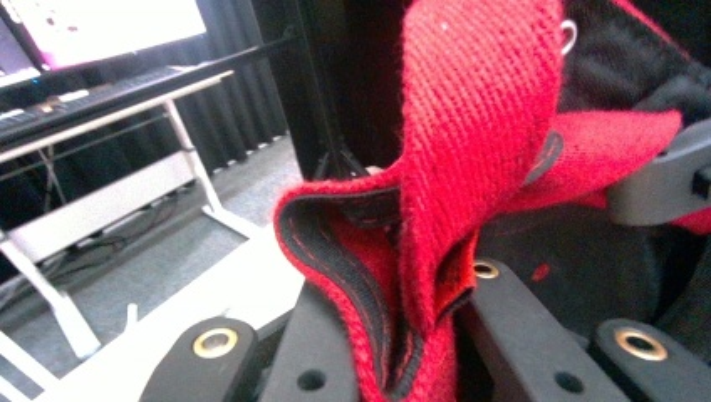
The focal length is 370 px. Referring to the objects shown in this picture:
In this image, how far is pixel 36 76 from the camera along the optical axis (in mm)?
1246

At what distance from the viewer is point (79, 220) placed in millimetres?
1468

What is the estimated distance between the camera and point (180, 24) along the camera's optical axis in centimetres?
152.0

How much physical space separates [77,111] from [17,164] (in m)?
0.882

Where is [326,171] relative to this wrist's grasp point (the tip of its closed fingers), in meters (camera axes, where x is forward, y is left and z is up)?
(1.550, 0.144, 0.145)

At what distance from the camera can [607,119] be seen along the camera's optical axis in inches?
3.79

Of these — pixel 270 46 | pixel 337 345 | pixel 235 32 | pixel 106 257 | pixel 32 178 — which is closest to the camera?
pixel 337 345

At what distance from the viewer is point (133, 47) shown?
1.427m

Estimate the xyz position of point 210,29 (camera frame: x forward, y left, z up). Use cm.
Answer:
(211.4, 84.8, 100.9)

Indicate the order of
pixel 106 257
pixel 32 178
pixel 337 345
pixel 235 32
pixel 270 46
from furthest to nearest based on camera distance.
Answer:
pixel 235 32 > pixel 106 257 > pixel 32 178 > pixel 270 46 > pixel 337 345

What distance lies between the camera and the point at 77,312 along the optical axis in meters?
1.423

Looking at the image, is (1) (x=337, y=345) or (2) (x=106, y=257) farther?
(2) (x=106, y=257)

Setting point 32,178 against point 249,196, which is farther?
point 249,196

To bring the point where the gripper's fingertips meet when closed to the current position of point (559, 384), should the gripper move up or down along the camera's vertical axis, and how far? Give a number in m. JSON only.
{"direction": "down", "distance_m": 0.020}

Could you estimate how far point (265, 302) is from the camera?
0.501 metres

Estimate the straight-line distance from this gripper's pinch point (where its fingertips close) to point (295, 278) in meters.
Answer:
0.440

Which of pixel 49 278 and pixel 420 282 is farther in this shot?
pixel 49 278

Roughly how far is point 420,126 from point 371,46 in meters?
1.430

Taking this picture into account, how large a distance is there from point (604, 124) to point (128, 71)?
192.6cm

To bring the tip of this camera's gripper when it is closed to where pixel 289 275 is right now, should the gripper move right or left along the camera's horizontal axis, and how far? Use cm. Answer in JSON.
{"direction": "left", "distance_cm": 10.8}

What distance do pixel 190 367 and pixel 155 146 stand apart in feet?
7.363

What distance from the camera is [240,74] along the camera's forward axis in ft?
7.573

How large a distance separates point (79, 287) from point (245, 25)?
172.2 cm

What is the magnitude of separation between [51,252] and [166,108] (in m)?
0.739

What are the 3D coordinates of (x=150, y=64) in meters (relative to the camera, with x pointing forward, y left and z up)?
(1.709, 0.972, 0.650)

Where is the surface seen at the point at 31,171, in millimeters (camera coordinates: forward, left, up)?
(1529, 1374, 128)

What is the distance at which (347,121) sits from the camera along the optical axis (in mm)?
1626
